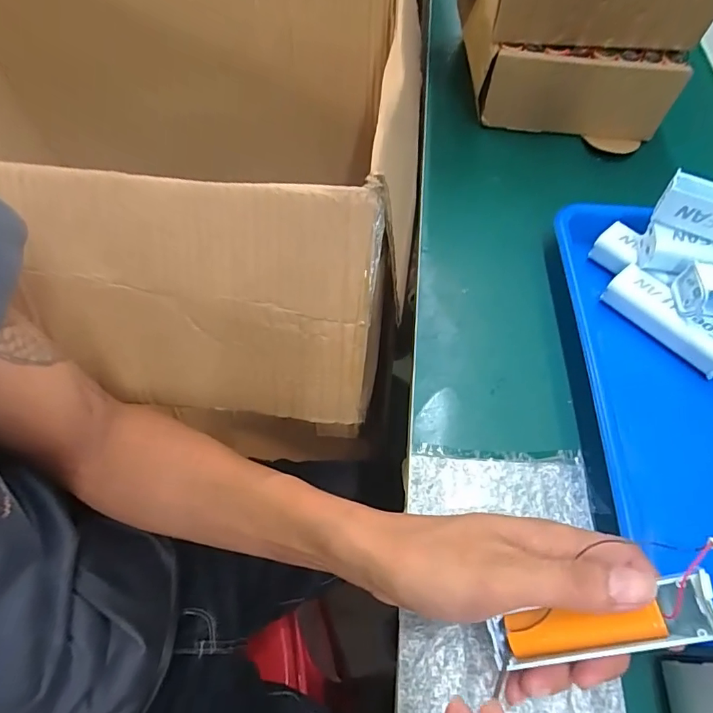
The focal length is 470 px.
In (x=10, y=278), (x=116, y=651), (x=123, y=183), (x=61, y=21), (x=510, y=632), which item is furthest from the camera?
(x=61, y=21)

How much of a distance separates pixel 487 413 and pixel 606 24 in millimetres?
361

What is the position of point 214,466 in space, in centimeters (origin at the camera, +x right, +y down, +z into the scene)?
(-8.9, 7.2, 29.8)

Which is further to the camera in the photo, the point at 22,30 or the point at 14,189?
the point at 22,30

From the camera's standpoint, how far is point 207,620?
15.78 inches

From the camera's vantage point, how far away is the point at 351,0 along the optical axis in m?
0.501

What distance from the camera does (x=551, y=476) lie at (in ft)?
0.987

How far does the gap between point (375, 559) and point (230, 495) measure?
0.355 ft

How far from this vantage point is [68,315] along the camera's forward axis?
1.106 ft

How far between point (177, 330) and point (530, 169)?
366mm

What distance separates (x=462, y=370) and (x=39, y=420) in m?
0.278

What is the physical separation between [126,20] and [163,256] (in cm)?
43.0

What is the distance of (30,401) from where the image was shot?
0.921 feet

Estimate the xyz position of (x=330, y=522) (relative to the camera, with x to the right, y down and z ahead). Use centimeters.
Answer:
(-1.3, 8.9, 24.3)

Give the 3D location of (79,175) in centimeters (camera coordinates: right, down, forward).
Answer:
(-16.9, -10.9, 30.5)

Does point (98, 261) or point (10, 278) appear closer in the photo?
point (10, 278)

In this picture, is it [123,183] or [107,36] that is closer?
[123,183]

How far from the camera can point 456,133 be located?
1.652ft

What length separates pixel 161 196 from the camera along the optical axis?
11.98 inches

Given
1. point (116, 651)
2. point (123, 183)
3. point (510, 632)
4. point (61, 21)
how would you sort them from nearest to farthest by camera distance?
point (510, 632), point (123, 183), point (116, 651), point (61, 21)

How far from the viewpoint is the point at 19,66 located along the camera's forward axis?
0.603 metres

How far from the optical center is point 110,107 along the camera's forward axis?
63.2cm

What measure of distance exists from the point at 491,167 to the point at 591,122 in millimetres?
111
